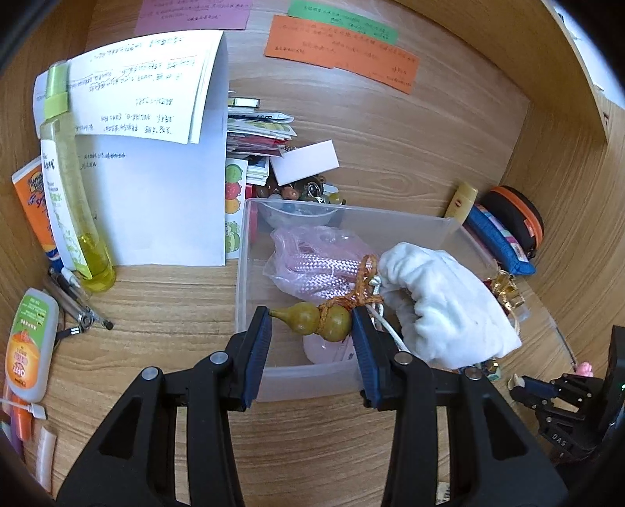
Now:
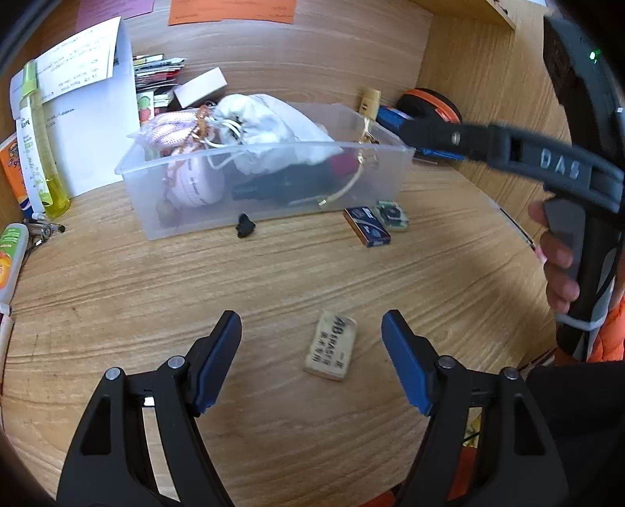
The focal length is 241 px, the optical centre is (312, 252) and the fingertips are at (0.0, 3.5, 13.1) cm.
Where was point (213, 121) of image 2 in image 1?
[379, 288]
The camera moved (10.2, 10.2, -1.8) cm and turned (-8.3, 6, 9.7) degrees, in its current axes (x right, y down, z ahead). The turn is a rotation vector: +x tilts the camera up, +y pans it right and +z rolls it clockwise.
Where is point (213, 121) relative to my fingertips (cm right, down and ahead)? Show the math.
In image 1: (379, 288)
Lens distortion: too large to triangulate
Estimated depth: about 15.4 cm
Right of the camera: about -7.7 cm
Down from the camera: about -10.1 cm
Offset = (right, down, depth) - fingertips = (-7.7, -10.1, 15.4) - (0.0, 3.5, 13.1) = (-7.7, -13.6, 2.3) cm
Would the fingertips close on that exact spot? no
